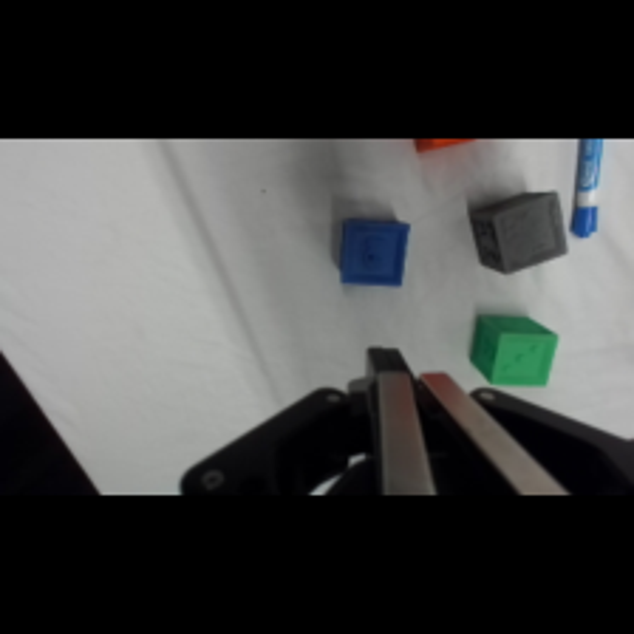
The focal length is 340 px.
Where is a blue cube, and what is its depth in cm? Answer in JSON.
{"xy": [375, 250], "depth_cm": 30.3}
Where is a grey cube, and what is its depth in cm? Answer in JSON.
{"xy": [519, 230], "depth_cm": 29.6}
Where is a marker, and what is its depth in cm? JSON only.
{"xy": [587, 188], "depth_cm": 31.9}
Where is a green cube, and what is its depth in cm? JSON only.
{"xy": [513, 349], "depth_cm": 33.0}
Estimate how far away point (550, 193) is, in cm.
28.5
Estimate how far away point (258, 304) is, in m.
0.371
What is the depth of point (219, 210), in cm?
34.2
